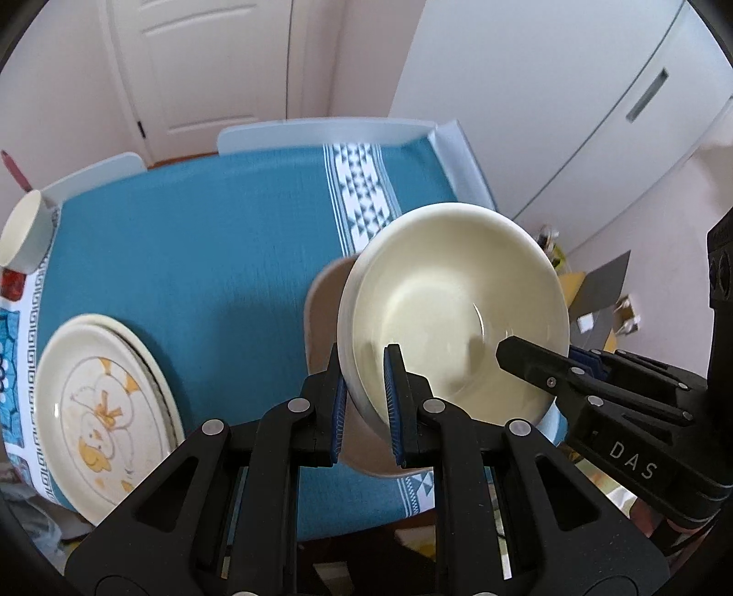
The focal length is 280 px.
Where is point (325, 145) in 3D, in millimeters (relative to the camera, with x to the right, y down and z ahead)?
(-51, -170, 311)

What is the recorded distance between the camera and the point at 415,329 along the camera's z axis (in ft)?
0.526

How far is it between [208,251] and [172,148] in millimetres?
1347

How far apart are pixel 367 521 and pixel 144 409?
238 mm

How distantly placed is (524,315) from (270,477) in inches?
6.01

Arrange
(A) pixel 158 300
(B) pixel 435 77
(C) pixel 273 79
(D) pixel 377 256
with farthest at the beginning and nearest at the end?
(C) pixel 273 79
(B) pixel 435 77
(A) pixel 158 300
(D) pixel 377 256

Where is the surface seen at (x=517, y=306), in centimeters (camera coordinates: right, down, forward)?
(9.0, 1.3, 15.0)

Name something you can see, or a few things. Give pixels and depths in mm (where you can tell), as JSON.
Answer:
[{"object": "cream bowl", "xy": [458, 306], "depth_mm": 166}, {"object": "duck drawing", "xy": [101, 412]}, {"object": "red handle", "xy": [15, 171]}]

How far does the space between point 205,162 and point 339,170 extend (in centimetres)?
16.4

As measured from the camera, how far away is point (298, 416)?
2.93 inches

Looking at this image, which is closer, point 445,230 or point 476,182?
point 445,230

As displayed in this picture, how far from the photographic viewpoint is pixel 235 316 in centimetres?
24.1

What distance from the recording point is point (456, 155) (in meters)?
0.301

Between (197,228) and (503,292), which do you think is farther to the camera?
(197,228)

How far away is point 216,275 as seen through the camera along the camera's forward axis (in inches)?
9.68

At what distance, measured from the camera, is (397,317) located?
0.519ft

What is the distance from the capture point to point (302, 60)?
0.860 meters

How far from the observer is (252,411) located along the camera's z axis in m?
0.219
